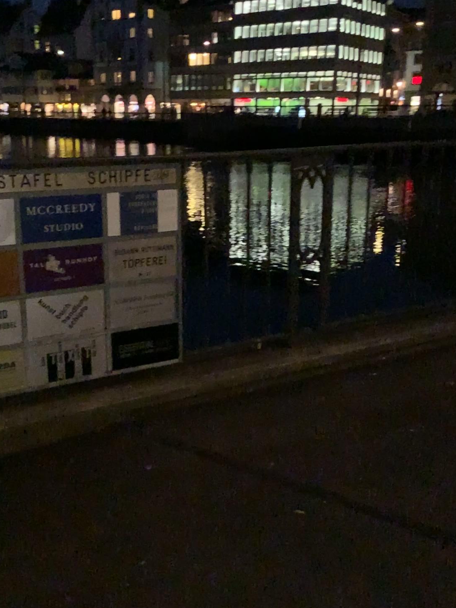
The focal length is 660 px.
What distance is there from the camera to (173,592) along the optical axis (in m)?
1.92

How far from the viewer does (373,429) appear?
9.29 ft

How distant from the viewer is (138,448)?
8.79 ft

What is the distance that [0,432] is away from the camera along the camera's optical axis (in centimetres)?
264

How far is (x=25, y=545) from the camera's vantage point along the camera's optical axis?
2.13 meters

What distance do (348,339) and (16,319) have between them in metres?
1.79

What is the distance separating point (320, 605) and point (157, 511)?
648mm

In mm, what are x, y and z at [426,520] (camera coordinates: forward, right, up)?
(2226, 644, -700)

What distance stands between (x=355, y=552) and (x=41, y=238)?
1.60 m

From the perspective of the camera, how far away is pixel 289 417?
2.94m

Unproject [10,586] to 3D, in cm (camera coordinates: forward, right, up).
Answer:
(196, -63, -82)

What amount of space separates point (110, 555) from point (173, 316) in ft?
3.82

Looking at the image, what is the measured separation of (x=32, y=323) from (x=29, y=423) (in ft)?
1.35

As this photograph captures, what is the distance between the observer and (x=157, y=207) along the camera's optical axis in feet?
9.24

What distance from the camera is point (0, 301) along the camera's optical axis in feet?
8.50

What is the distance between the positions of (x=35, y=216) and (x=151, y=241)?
51cm

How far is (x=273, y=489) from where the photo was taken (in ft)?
7.86

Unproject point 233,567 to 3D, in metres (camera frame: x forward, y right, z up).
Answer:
(2.01, 0.01, -0.78)
